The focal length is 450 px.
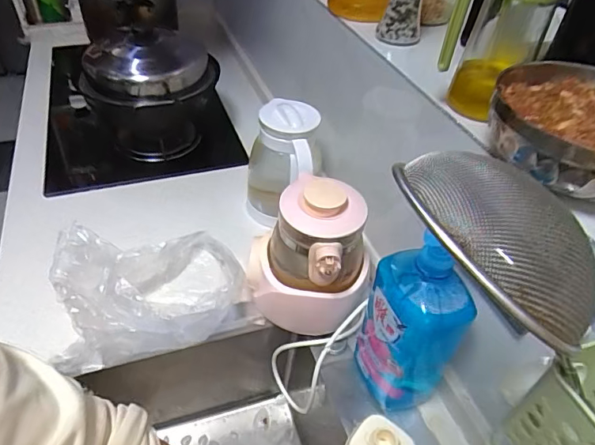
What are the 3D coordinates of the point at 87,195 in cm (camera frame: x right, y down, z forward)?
(-40.8, -5.2, 85.4)

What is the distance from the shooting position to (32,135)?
109.5 cm

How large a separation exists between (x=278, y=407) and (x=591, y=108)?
0.645 meters

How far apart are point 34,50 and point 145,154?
729 millimetres

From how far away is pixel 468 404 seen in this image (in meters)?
0.599

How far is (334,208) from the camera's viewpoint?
57.0 cm

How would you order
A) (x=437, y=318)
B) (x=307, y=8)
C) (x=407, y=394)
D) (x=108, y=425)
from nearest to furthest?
(x=108, y=425)
(x=437, y=318)
(x=407, y=394)
(x=307, y=8)

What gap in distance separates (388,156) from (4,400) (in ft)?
2.546

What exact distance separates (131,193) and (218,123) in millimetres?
247

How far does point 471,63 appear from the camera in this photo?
527 millimetres

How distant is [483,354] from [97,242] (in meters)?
0.590

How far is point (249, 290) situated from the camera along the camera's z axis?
26.95 inches

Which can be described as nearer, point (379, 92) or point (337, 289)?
point (337, 289)

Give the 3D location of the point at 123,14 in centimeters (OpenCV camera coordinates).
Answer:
(-41.0, -48.8, 102.7)

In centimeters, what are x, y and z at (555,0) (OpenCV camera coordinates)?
(24.7, -21.5, 45.4)

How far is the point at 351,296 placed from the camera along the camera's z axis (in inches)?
24.30

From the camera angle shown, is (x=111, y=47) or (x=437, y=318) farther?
(x=111, y=47)

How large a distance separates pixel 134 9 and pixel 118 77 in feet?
1.282

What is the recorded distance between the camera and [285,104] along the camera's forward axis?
76.7cm

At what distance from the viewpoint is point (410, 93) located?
2.561 feet

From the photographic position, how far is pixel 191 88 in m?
0.870

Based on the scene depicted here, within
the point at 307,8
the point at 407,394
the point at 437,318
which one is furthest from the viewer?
the point at 307,8

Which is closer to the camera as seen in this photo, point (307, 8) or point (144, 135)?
point (144, 135)
